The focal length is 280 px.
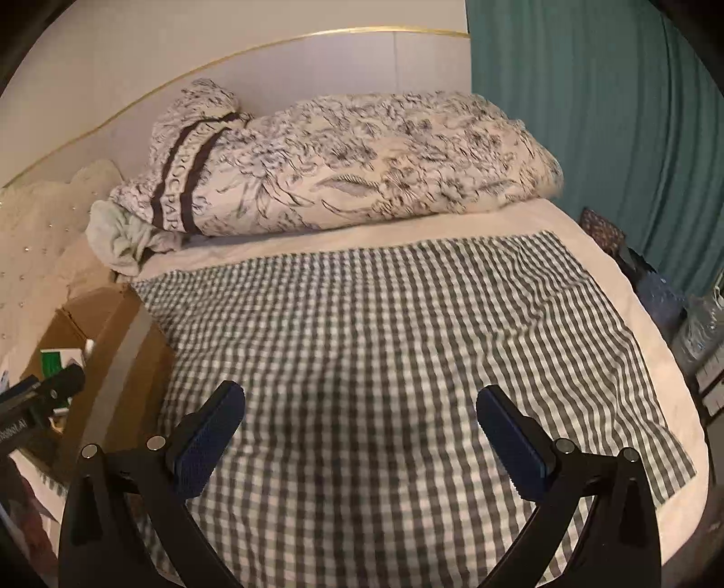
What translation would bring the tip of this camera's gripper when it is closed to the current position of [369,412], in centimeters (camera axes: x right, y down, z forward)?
(0.7, 8.4, 16.2)

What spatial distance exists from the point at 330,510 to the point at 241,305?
346 millimetres

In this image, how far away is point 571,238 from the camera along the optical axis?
0.480 meters

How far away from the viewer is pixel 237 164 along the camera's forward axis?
1.602 feet

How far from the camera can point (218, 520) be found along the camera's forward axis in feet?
0.640

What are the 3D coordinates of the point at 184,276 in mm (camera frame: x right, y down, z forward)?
(-391, -60, 523)

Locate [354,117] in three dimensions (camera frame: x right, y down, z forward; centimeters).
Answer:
(-2.0, -50.4, 63.6)

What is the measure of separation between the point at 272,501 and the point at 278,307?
11.43 inches

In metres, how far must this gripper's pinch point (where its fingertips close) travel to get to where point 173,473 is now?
0.094

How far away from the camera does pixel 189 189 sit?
48.1 cm

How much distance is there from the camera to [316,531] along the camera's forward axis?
0.645ft

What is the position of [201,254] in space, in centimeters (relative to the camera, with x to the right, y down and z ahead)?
(-40.4, -12.2, 60.8)

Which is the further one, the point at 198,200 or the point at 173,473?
the point at 198,200

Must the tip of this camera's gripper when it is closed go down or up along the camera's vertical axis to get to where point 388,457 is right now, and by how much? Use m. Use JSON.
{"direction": "down", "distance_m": 0.120}

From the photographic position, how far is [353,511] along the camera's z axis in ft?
0.692

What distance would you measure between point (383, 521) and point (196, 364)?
32.6 centimetres

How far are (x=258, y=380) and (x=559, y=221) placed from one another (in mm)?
715

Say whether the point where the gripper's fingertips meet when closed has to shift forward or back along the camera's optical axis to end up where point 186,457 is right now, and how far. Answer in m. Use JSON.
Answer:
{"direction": "back", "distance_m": 0.071}

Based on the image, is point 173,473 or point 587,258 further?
point 587,258

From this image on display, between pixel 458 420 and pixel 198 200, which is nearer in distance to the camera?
pixel 458 420

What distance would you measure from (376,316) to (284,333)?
0.135 m

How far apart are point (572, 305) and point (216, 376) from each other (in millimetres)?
534

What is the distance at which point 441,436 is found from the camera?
0.858 feet

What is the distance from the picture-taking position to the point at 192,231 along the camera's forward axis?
0.527m

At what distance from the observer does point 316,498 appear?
224mm

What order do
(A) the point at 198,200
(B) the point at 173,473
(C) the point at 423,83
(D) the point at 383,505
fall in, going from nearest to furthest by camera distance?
(B) the point at 173,473 < (D) the point at 383,505 < (A) the point at 198,200 < (C) the point at 423,83

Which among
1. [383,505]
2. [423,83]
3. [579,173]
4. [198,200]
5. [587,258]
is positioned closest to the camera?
[383,505]
